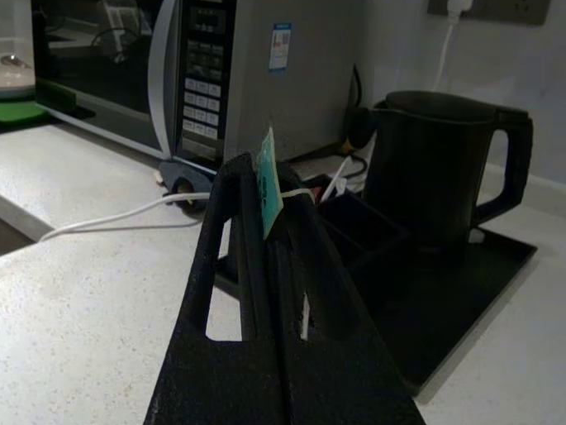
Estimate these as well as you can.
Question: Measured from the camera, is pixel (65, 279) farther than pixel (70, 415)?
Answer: Yes

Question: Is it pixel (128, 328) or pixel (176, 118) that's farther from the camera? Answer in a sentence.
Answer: Of pixel (128, 328) and pixel (176, 118), the one sitting further away is pixel (176, 118).

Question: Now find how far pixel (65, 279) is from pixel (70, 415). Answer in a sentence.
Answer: Going straight from pixel (70, 415) to pixel (65, 279) covers 18.2 cm.

